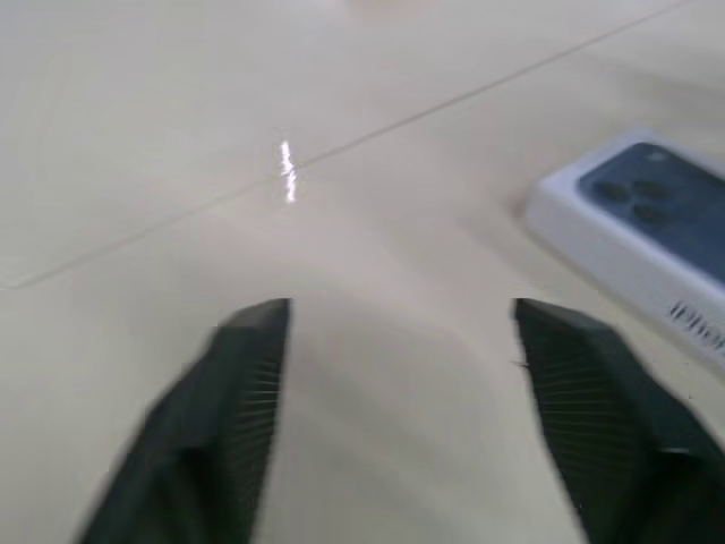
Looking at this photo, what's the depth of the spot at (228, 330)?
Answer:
0.077 m
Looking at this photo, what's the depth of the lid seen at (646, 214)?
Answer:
0.188 m
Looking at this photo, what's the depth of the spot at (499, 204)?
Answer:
0.220 m
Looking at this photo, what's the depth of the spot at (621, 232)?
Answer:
0.181 m
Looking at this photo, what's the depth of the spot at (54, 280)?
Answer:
0.177 m
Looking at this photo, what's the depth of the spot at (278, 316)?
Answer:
0.090 m
